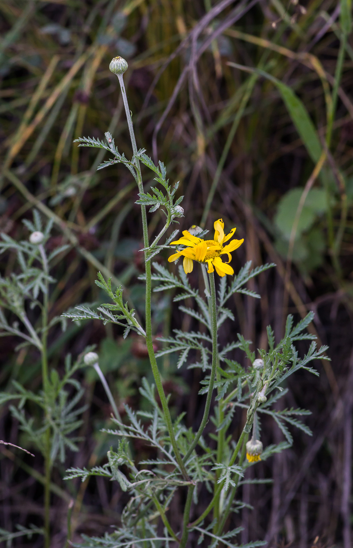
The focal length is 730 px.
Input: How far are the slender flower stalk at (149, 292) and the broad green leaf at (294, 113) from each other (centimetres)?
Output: About 25.4 centimetres, straight-line.
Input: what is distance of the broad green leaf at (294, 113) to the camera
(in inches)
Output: Close to 19.1 inches.
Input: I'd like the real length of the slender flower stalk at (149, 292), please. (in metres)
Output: It measures roughly 0.159 metres.
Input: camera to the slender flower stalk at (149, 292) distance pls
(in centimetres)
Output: Approximately 27.8 centimetres.
